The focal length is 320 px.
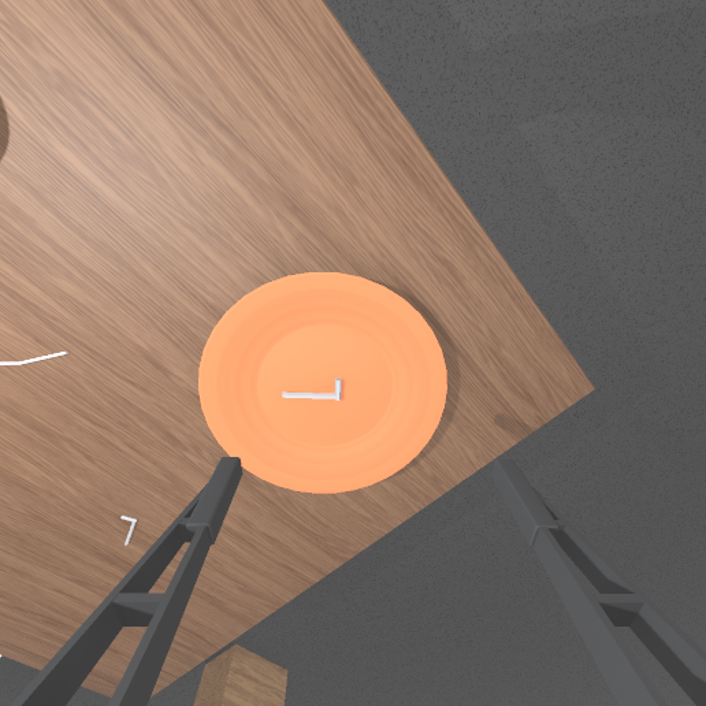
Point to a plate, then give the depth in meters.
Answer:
(309, 357), 0.325 meters

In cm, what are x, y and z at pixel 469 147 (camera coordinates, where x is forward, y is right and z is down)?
(94.4, 34.1, -60.4)

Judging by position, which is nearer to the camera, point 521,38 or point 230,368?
point 230,368

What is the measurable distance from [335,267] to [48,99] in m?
0.250

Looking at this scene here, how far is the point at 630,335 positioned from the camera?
1191mm

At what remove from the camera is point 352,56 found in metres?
0.245

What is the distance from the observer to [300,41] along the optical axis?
240 millimetres

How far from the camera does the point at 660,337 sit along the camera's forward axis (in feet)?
3.936

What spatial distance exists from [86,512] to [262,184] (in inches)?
17.13

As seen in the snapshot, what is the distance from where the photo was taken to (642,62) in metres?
0.897

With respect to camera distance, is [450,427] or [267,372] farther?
[450,427]

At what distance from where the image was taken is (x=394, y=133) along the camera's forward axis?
0.264 metres

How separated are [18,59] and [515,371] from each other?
0.497 metres

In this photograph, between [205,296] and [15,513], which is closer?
[205,296]

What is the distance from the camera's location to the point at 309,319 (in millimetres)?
308

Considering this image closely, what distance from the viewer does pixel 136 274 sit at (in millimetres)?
290

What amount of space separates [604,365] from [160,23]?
59.54 inches

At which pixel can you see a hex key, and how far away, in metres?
[318,394], 0.335 metres

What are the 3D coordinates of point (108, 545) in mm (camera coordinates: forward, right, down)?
(404, -316, 248)
